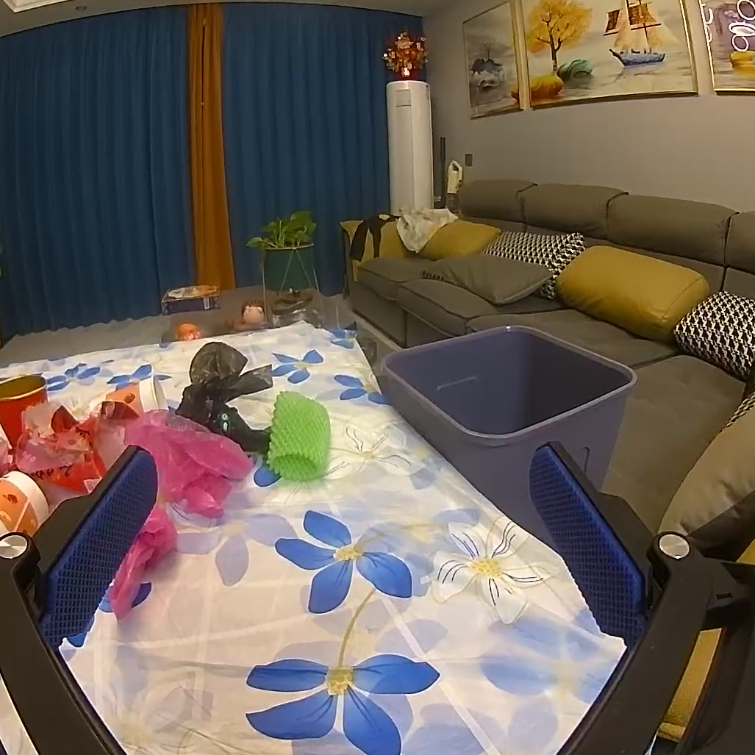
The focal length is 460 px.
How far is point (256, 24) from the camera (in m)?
2.95
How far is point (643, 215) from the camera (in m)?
1.62
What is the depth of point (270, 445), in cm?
41.9
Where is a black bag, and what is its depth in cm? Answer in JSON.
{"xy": [225, 382], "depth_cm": 45.2}
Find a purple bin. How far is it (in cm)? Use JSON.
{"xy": [512, 389], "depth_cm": 60.9}
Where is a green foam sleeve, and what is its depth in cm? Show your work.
Position in the image: (300, 437)
Endpoints: (270, 433), (331, 442)
Apparent size = sqrt((331 - 270)^2 + (442 - 433)^2) = 62 px
Actual size ≈ 6.0 cm
Distance from the camera = focal length * actual size / apparent size = 460 * 6.0 / 62 = 44.5 cm
